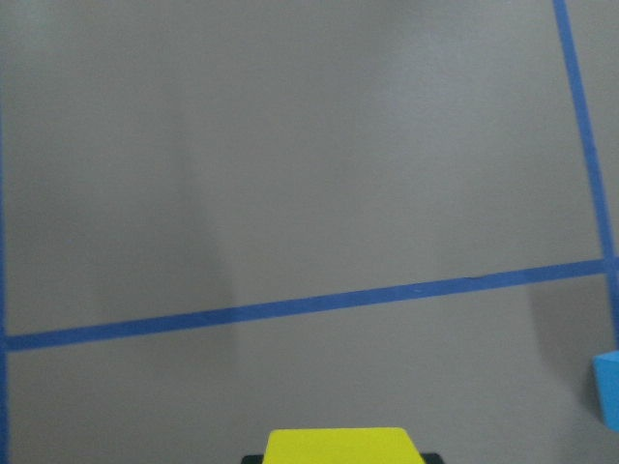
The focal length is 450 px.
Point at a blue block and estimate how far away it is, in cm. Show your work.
Location: (604, 362)
Edges: (606, 354), (606, 423)
Apparent size = 423 - 354 = 69 px
Actual size ≈ 4.7 cm
Depth = focal length × actual size / apparent size = 450 × 4.7 / 69 = 30.7 cm
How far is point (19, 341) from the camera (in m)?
0.274
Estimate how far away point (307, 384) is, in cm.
28.5
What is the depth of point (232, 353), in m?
0.283
